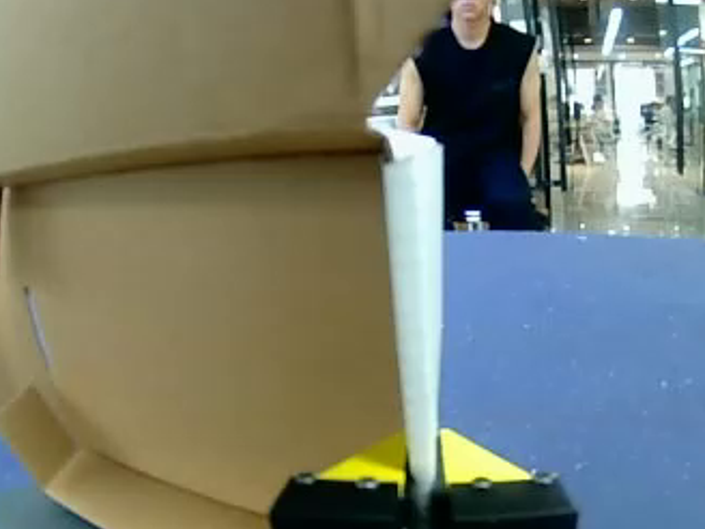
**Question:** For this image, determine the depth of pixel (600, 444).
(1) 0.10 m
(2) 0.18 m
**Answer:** 2

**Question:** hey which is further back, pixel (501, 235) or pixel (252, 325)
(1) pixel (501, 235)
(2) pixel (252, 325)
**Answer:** 1

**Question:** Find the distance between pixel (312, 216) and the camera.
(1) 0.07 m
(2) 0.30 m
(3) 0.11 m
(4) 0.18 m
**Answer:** 3

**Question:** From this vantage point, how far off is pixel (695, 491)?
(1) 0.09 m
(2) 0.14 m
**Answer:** 2

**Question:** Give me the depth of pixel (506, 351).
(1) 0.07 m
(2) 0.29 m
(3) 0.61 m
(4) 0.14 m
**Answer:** 2

